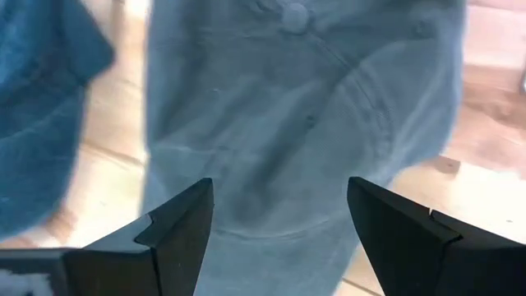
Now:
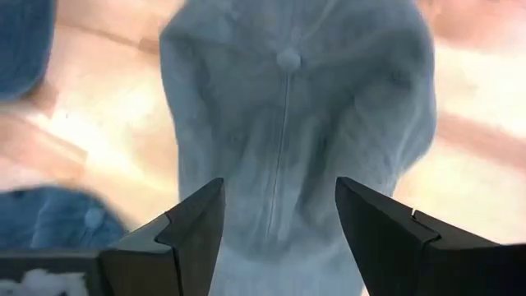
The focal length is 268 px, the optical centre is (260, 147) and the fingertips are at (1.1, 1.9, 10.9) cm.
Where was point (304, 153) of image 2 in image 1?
out of view
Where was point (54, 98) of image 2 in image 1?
[72, 225]
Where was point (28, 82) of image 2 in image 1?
[47, 211]
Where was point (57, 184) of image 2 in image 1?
out of view
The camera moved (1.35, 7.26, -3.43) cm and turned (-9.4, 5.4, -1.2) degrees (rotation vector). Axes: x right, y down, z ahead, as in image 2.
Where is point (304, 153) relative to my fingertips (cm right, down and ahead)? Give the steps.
Match in image 1: out of view, so can't triangulate
Estimated depth ≈ 20.4 cm
Right of the camera = (x − centre x) × depth ÷ focal length = (304 − 260) × 20.4 ÷ 268 = 3.3 cm
Down from the camera = (y − centre y) × depth ÷ focal length = (153 − 147) × 20.4 ÷ 268 = 0.5 cm
From the fingertips = (right, down, depth) − fingertips = (3.3, 0.5, 20.4) − (1.1, 1.9, 10.9) = (2.2, -1.4, 9.5) cm
If I closed now, would that point be between the fingertips? no
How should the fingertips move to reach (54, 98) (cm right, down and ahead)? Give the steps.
Match in image 1: (72, 225)
Lens distortion: small
Without the rotation = (72, 225) rotated by (9.4, -5.4, 1.2) degrees = (38, 179)
Parallax in y = 179 − 98 = 81 px
Pixels from centre = 179 − 147 = 32 px
Depth = (focal length × move down − pixels from centre × move ahead) ÷ parallax = (268 × 7.26 − 32 × (-3.43)) ÷ 81 = (1945.68 − (-109.76)) ÷ 81 = 2055.44 ÷ 81 = 25.4 cm
Right of the camera ≈ -19.8 cm
Down from the camera ≈ -4.7 cm
From the fingertips = (right, down, depth) − fingertips = (-19.8, -4.7, 25.4) − (1.1, 1.9, 10.9) = (-20.9, -6.6, 14.5) cm
If I closed now, would that point be between the fingertips? no
